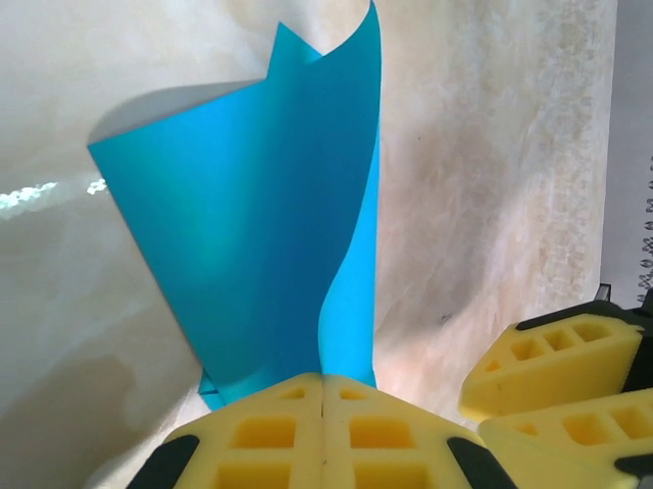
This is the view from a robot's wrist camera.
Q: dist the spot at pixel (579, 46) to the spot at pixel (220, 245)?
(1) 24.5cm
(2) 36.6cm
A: (2)
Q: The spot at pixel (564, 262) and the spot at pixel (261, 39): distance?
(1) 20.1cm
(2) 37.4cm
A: (2)
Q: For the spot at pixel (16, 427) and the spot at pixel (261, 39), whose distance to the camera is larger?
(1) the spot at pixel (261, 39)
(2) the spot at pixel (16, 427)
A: (1)
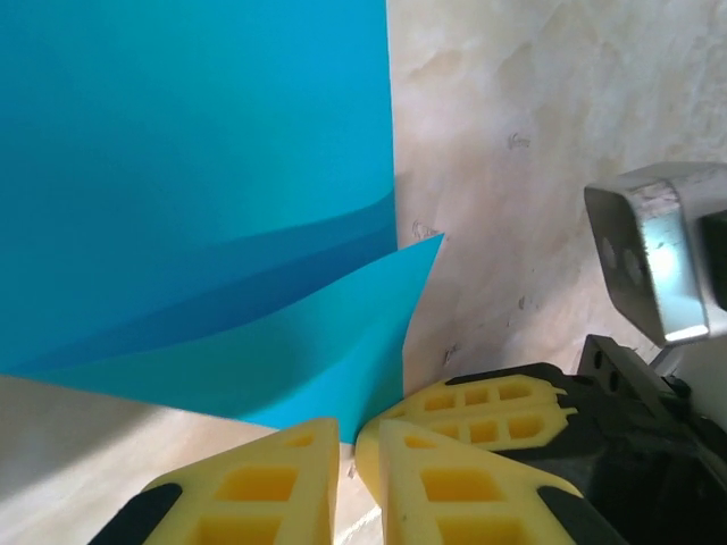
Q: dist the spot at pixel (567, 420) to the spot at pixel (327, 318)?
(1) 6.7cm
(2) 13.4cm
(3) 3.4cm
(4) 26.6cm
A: (1)
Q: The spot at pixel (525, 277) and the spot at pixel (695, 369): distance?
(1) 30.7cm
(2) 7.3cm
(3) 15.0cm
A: (2)
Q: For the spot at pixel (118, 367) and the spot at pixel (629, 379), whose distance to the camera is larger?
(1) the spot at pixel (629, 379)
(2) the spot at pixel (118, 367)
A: (1)
